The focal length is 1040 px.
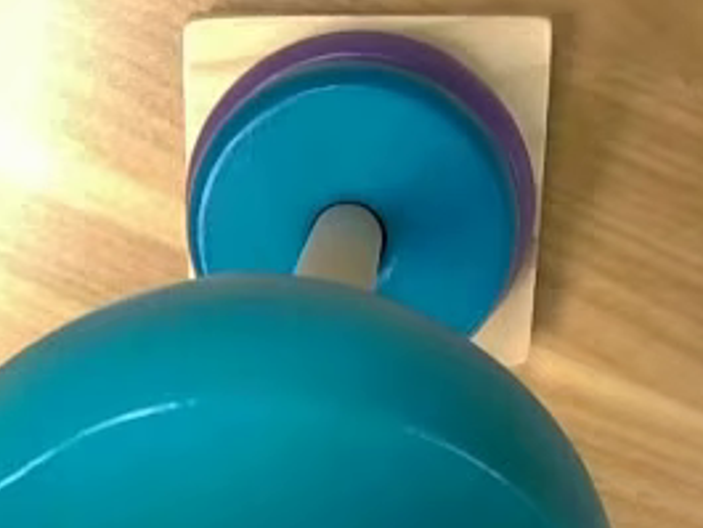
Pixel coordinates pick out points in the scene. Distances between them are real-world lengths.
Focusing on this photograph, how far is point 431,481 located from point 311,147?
133 millimetres

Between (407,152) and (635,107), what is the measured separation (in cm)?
8.1

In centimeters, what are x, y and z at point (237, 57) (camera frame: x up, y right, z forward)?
(4.8, -2.7, 23.7)

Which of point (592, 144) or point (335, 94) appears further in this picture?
point (592, 144)

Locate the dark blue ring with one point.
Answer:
(279, 187)

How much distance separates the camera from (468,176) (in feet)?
0.668

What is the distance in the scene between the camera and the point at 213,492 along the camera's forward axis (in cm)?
7.2

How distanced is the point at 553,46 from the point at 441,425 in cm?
19.3

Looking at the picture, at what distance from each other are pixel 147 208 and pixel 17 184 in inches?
1.42

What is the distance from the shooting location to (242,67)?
237 mm

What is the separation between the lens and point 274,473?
7.2cm

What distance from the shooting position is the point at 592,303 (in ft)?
0.893

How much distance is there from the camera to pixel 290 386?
2.90 inches

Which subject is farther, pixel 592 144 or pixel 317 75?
pixel 592 144

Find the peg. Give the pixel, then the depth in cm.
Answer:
(335,250), 18.1 cm

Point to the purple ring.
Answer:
(367,46)

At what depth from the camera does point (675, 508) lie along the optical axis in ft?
0.947

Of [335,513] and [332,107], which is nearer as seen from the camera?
[335,513]

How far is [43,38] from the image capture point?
258 millimetres

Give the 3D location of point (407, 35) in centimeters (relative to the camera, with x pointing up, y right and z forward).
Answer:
(5.1, 1.2, 23.4)
